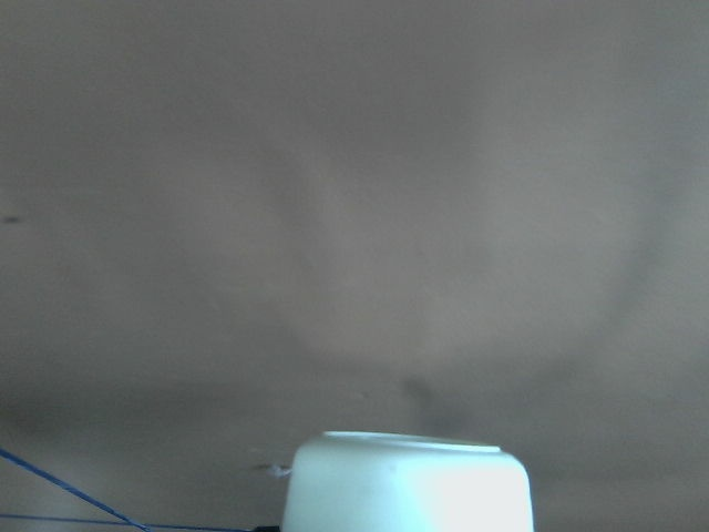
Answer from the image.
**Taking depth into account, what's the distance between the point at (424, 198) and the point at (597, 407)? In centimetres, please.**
11.3 centimetres

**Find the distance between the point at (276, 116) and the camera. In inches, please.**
3.5 inches

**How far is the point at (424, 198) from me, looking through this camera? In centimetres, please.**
10.2 centimetres

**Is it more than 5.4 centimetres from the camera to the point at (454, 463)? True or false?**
true

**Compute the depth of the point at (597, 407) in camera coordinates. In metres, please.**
0.171 metres

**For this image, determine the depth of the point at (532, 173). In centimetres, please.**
9.5 centimetres

